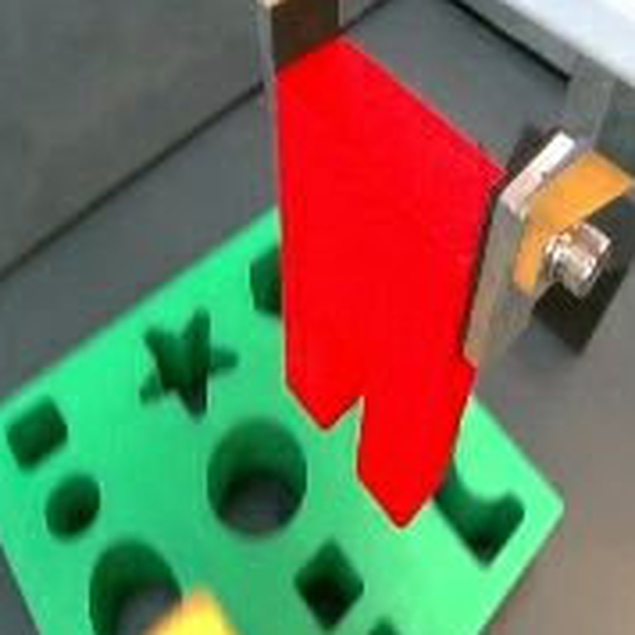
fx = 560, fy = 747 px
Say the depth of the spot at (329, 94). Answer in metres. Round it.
0.15 m
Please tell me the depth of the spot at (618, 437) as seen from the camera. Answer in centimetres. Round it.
37 cm
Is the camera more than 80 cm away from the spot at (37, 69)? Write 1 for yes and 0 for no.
0
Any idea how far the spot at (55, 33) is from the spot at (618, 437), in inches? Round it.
18 in
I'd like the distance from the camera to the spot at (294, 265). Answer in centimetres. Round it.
18 cm
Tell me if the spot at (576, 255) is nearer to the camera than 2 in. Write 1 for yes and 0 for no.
0
